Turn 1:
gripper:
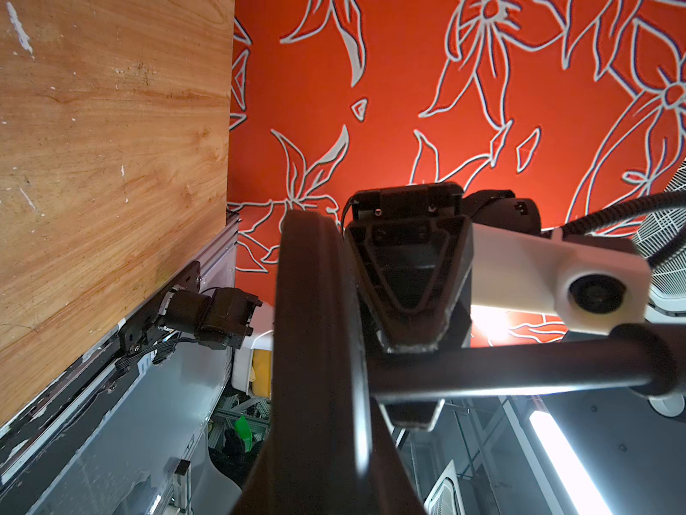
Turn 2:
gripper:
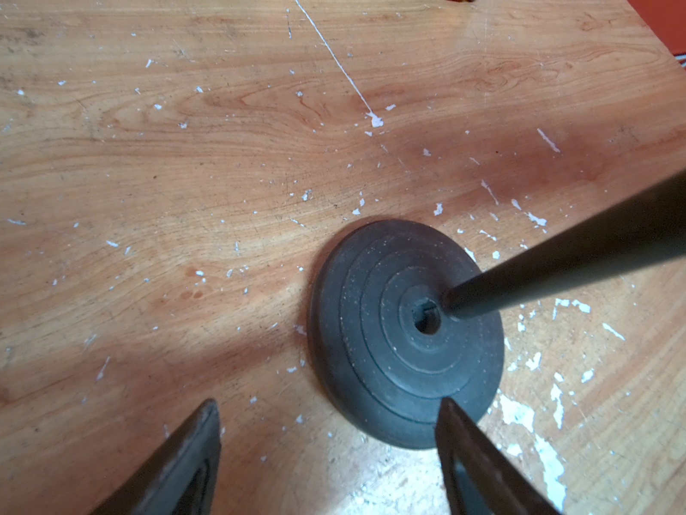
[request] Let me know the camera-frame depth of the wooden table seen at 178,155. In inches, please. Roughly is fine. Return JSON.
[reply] {"answer_in": 6}
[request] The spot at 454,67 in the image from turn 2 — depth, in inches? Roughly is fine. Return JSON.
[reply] {"answer_in": 10}
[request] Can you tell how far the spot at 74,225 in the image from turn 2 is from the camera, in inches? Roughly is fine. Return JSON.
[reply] {"answer_in": 5}
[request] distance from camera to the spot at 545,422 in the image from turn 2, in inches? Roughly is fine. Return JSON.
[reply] {"answer_in": 7}
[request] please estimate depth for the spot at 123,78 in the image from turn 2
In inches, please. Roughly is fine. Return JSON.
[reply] {"answer_in": 6}
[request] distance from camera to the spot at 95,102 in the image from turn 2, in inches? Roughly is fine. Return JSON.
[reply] {"answer_in": 6}
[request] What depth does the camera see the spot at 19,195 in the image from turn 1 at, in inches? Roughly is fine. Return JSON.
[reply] {"answer_in": 8}
